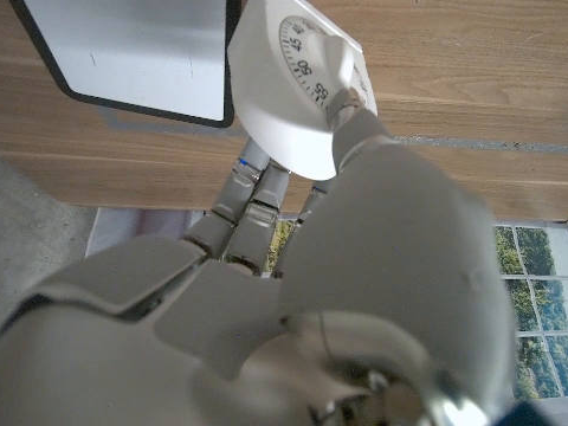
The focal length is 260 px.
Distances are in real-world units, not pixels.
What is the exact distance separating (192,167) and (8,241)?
1.151 feet

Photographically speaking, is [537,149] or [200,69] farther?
[537,149]

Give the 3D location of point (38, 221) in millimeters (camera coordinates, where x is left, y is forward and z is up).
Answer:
(485, 562, -18)

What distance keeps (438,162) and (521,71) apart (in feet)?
0.574

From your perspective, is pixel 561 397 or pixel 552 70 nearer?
pixel 552 70

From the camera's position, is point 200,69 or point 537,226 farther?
point 537,226

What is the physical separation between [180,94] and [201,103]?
1.06 inches

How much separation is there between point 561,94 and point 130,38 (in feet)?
1.856

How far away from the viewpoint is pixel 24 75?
355 millimetres

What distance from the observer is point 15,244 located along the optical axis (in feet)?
1.716

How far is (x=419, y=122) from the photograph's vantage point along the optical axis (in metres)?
0.406

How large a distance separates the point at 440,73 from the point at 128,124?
17.58 inches

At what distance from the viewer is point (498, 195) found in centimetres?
58.7

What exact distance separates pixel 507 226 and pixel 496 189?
0.734 feet

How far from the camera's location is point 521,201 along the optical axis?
23.88 inches

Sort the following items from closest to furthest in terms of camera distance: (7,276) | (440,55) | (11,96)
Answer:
(440,55)
(11,96)
(7,276)

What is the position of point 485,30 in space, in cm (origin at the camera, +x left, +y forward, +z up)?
(-23.0, 29.2, 19.1)

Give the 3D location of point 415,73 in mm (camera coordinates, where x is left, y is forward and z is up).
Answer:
(-173, 339, 167)

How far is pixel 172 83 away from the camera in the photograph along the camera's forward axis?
34.7 centimetres

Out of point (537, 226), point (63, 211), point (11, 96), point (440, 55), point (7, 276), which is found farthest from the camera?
point (537, 226)

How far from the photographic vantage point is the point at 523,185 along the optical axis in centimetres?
55.0

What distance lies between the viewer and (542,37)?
0.972 ft

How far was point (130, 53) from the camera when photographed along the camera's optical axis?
1.042ft
